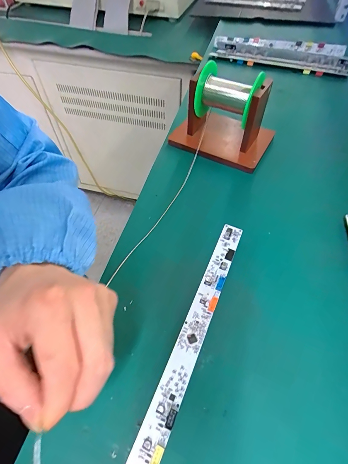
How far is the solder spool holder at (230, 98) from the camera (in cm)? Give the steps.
Endpoints: (188, 102), (275, 133)
True size ≈ 13.0 cm
Size in pixels = √((275 - 188)² + (133 - 102)²) = 92 px
Focal length ≈ 250 px
Distance from the camera = focal length · true size / size in pixels = 250 · 13.0 / 92 = 35.3 cm
